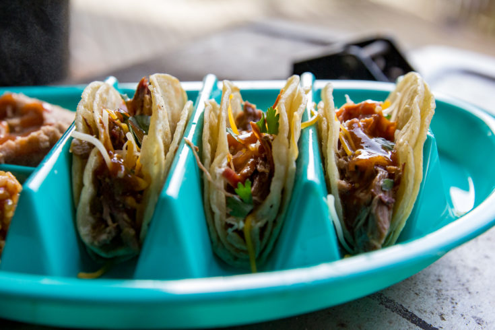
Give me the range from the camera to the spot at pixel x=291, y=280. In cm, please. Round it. ~25 cm.
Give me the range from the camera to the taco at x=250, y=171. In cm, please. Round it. ~31 cm.
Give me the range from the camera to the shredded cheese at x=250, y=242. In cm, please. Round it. ~30 cm.
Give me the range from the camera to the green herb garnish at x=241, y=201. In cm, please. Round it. ~30 cm.
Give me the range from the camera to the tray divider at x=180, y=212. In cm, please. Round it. ~28 cm.
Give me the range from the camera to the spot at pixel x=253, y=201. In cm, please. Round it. ~31 cm.
